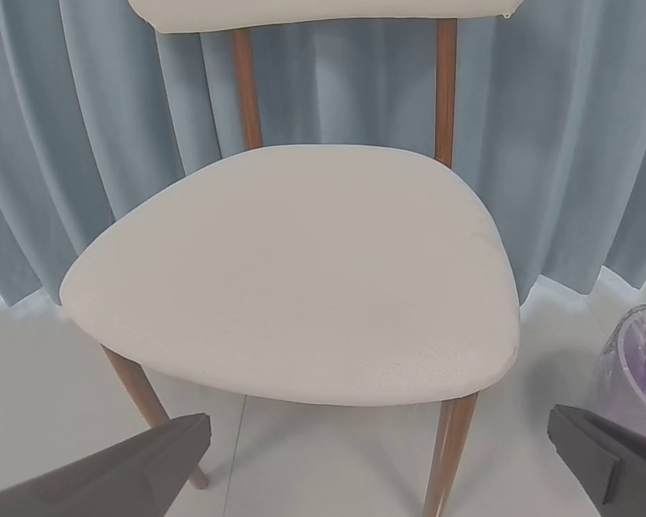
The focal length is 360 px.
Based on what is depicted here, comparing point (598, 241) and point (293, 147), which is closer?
point (293, 147)

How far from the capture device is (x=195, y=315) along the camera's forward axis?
27.0 centimetres

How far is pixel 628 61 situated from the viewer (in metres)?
0.43

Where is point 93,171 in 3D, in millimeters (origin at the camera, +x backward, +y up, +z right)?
(-683, 172, -482)

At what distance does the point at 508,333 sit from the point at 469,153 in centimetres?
50.9

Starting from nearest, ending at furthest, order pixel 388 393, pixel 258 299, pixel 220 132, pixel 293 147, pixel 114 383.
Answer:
pixel 388 393 < pixel 258 299 < pixel 293 147 < pixel 220 132 < pixel 114 383

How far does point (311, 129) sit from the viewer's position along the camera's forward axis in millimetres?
618

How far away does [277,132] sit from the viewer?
0.64 metres

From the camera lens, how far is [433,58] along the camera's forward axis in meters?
0.54

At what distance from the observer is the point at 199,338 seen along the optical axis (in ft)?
0.83

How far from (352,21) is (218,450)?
0.76 m

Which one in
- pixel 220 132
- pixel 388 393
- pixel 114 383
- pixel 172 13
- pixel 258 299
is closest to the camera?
pixel 388 393

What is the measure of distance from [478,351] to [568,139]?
485 mm

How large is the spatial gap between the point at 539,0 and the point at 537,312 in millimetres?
650

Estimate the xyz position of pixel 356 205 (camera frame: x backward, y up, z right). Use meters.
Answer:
(-0.369, 0.054, 0.034)

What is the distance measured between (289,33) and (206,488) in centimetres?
76.9

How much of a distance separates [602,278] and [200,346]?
3.196 ft

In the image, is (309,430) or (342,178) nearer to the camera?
(342,178)

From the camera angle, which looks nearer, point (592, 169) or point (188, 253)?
point (188, 253)

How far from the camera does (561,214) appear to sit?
2.222 ft

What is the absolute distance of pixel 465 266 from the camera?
0.28 m

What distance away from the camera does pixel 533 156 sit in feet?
1.82

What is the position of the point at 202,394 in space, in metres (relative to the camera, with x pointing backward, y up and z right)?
(-0.691, -0.269, -0.242)
